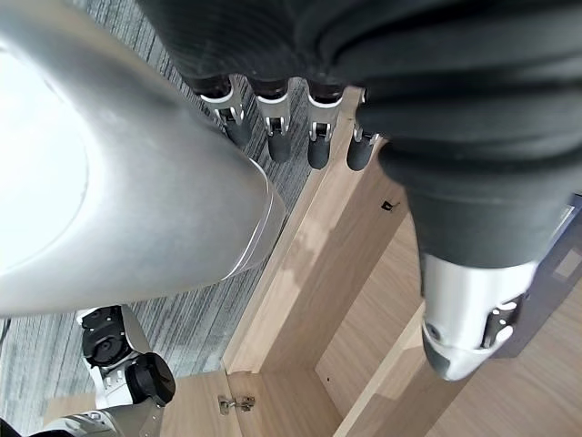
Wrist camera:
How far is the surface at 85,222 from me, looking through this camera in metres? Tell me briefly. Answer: From where the picture was taken, the surface at 85,222 is about 0.068 metres away.
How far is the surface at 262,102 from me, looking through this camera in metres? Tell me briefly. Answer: From where the picture was taken, the surface at 262,102 is about 0.138 metres away.
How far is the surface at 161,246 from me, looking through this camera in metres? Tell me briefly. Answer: From where the picture was taken, the surface at 161,246 is about 0.088 metres away.
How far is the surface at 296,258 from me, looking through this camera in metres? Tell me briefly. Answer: From where the picture was taken, the surface at 296,258 is about 0.733 metres away.
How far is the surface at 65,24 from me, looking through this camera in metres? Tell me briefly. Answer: From where the picture was taken, the surface at 65,24 is about 0.064 metres away.
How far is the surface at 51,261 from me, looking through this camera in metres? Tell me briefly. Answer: From where the picture was taken, the surface at 51,261 is about 0.067 metres away.
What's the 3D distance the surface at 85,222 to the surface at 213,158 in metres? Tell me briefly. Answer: Measured in 3D, the distance from the surface at 85,222 to the surface at 213,158 is 0.047 metres.
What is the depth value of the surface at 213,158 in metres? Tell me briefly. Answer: The surface at 213,158 sits 0.102 metres from the camera.
